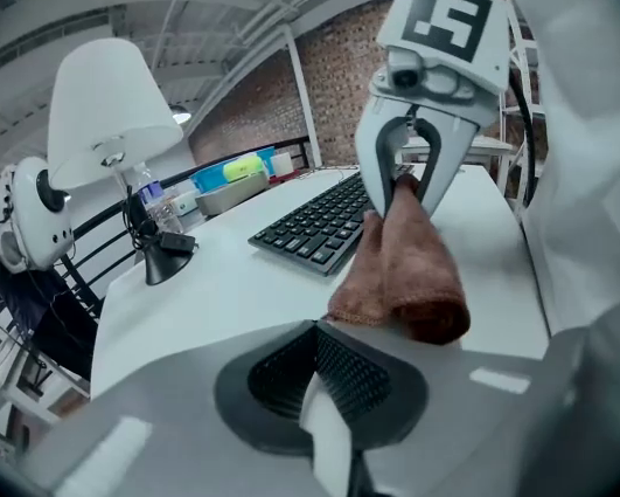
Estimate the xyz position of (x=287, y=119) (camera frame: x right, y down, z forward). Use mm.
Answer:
(-351, -1973, 2304)

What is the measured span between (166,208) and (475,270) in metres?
0.616

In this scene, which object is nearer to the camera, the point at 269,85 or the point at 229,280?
the point at 229,280

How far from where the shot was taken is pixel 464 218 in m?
0.184

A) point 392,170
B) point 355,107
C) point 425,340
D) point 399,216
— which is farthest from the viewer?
point 355,107

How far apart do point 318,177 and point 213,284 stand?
48.4 cm

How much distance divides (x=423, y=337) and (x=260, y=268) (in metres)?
0.171

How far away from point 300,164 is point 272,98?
1.221m

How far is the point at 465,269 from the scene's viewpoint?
0.408 ft

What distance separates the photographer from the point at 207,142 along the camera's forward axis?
158.01 inches

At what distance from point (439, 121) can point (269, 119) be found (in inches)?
128.67

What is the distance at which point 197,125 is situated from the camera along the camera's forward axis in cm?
389.2

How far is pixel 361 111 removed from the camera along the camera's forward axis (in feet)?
5.411

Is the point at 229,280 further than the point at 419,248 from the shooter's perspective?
Yes

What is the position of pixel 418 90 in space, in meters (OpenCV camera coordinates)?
(0.082, -0.118, 0.090)

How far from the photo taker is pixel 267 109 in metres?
2.387

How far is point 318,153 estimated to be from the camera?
2297mm

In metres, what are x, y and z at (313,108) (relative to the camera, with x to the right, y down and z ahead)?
(0.041, -1.873, 1.947)

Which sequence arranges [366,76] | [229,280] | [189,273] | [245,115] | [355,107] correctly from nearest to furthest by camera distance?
[229,280] → [189,273] → [366,76] → [355,107] → [245,115]

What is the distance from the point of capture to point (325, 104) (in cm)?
183.3

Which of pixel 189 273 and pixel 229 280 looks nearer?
pixel 229 280

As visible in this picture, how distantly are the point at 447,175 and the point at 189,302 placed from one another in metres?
0.281

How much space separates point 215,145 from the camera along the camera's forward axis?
3.851 meters
